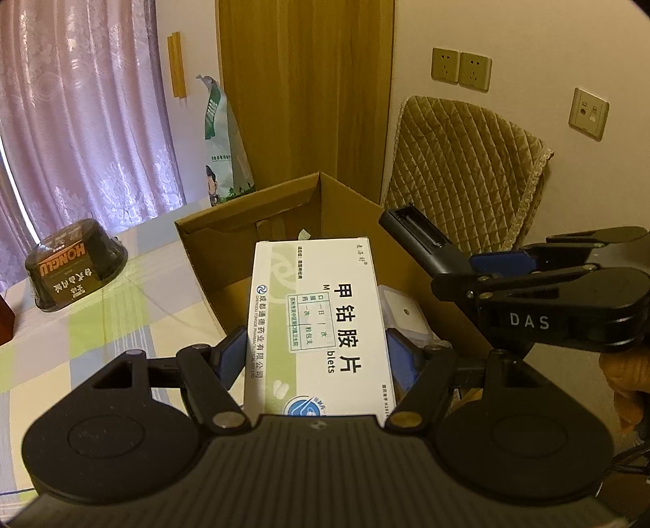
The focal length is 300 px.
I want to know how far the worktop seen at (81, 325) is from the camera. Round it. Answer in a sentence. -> From the viewpoint of this photo, the worktop seen at (81, 325) is 14 inches away.
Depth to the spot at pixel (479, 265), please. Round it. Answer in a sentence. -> Measured from the camera, the spot at pixel (479, 265) is 8 inches away.
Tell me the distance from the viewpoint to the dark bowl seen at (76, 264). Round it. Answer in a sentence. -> The dark bowl seen at (76, 264) is at a depth of 15 inches.
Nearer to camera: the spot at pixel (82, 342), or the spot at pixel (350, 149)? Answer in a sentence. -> From the camera's viewpoint, the closer of the spot at pixel (82, 342) and the spot at pixel (350, 149) is the spot at pixel (82, 342).
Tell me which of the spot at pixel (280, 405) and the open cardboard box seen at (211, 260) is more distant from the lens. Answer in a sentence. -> Out of the spot at pixel (280, 405) and the open cardboard box seen at (211, 260), the one further from the camera is the open cardboard box seen at (211, 260).
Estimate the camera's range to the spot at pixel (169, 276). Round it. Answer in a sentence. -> Relative to the camera, the spot at pixel (169, 276) sits at a depth of 17 inches.
